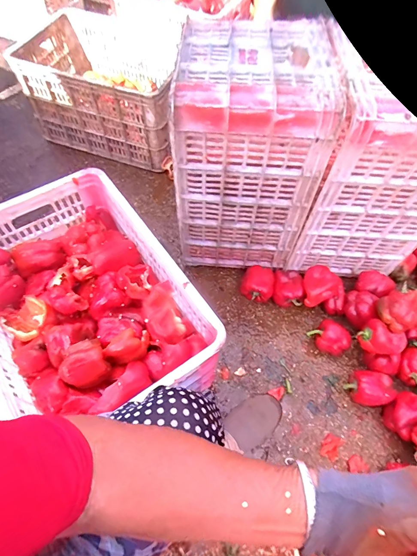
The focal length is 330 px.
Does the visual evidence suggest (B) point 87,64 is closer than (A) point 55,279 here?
No

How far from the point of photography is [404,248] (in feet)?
2.687

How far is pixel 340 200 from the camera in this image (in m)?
0.682

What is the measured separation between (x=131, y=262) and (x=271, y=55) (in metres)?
0.495

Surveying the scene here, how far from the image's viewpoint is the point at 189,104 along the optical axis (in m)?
0.541

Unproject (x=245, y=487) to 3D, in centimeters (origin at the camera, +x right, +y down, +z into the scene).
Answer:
(2.8, 16.1, 25.1)

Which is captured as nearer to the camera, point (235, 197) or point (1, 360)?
point (1, 360)

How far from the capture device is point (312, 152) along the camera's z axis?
1.950 feet

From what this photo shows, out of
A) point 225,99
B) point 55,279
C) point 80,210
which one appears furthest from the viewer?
point 80,210

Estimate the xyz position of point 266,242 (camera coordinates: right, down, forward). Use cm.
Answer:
(14.7, -9.0, 83.3)

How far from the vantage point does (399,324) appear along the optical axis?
732 mm

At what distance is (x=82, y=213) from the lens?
2.719 feet

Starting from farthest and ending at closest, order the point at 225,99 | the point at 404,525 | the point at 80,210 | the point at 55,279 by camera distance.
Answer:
the point at 80,210 > the point at 55,279 > the point at 225,99 > the point at 404,525

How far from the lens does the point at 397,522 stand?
0.741 ft

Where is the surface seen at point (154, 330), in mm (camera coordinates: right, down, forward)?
(-66, 65, 398)

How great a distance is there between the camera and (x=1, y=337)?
2.063ft

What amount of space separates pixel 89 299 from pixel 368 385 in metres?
0.645

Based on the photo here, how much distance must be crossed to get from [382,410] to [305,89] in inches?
28.24

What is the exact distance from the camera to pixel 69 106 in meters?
1.107

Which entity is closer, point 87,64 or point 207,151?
point 207,151

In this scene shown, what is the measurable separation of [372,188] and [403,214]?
0.118 metres

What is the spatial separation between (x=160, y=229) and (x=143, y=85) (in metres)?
0.642

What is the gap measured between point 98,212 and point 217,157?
14.03 inches
